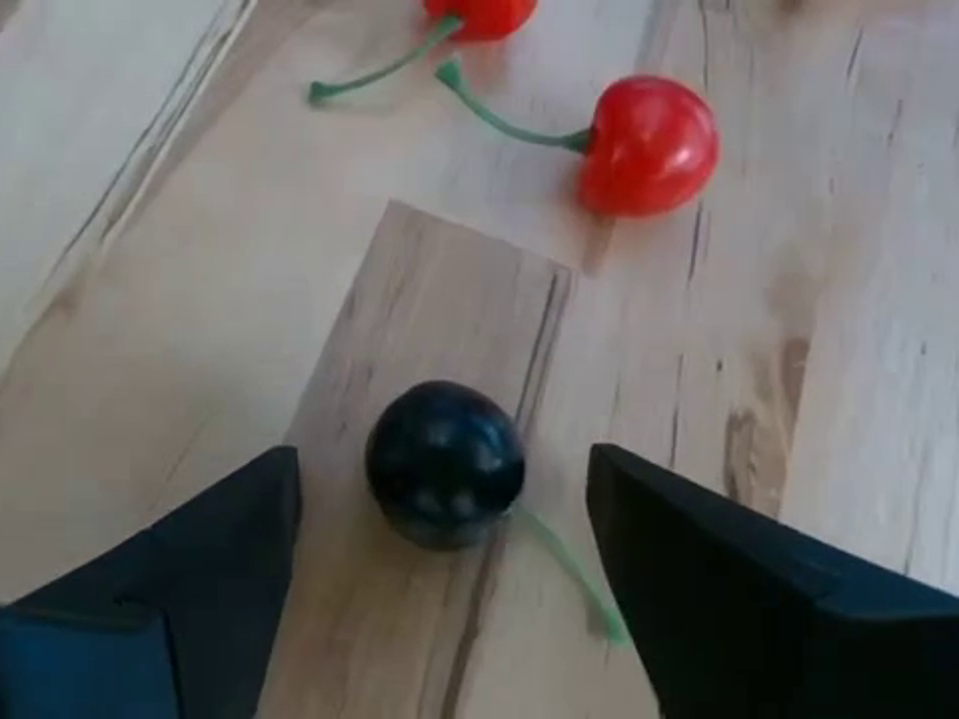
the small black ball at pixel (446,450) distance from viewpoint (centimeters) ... 9.5
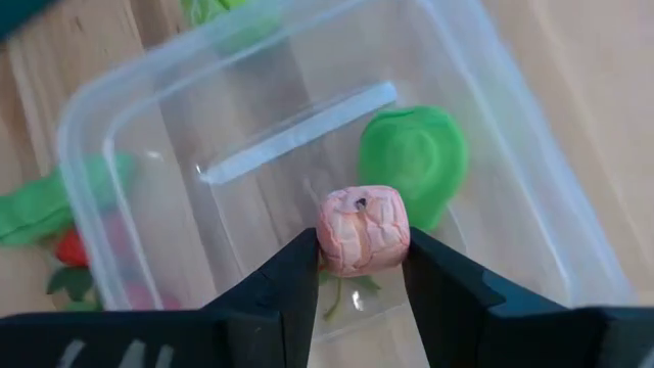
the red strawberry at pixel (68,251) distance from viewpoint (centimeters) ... 17.4
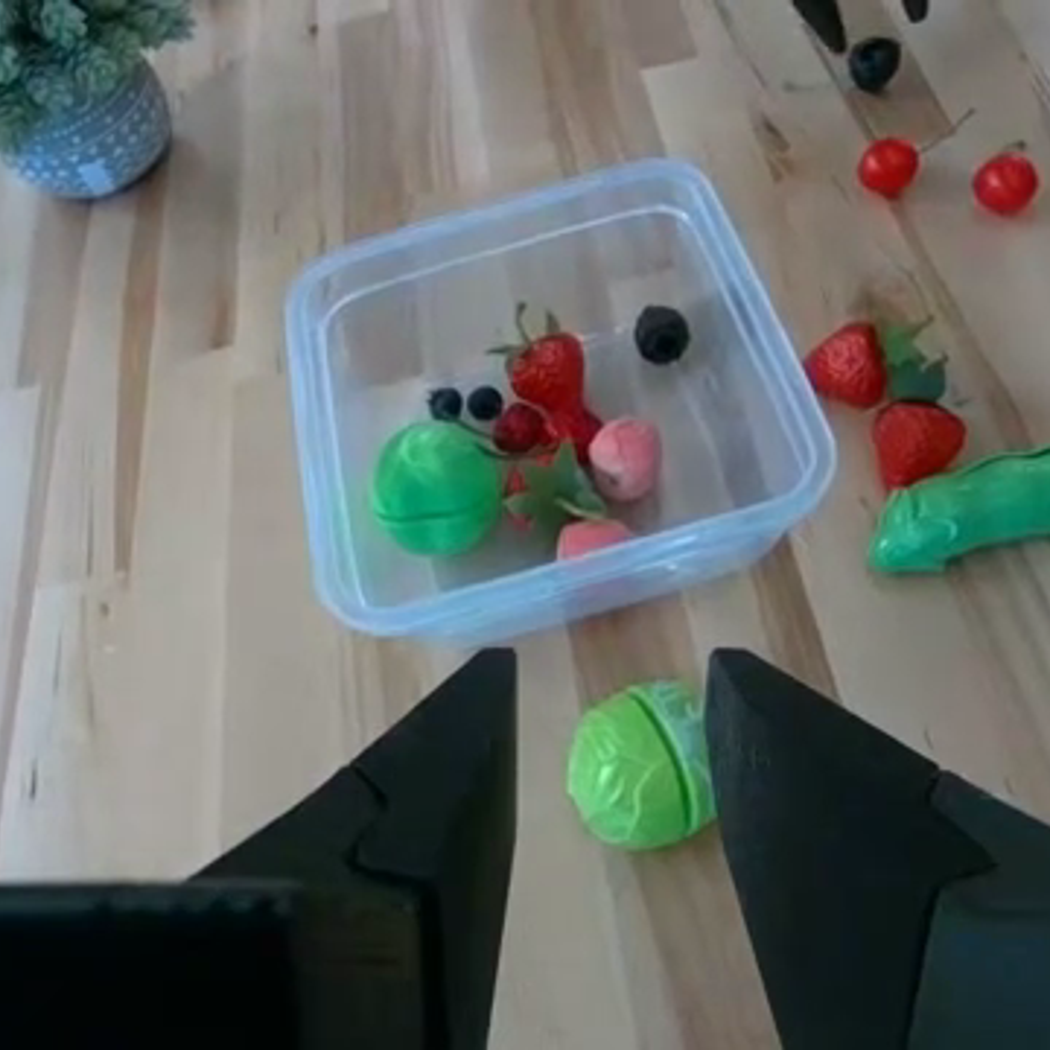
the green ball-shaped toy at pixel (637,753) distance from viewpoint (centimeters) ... 29.1
